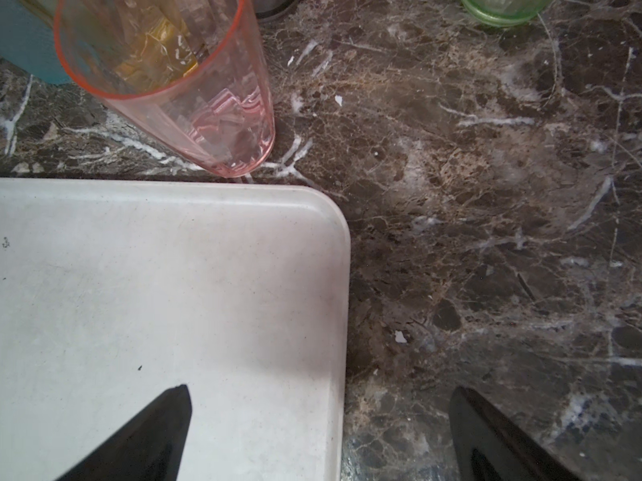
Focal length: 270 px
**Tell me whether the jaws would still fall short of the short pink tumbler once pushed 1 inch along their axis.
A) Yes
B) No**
A

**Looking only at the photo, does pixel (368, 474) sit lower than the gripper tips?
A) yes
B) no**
A

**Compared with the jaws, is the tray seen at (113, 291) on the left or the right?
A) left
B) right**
A

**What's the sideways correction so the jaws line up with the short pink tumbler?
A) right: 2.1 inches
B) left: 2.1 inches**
B

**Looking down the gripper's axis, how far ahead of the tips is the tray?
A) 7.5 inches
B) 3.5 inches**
B

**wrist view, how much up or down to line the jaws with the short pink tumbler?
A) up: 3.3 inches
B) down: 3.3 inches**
A

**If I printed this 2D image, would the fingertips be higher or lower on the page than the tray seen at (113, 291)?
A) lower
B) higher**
A

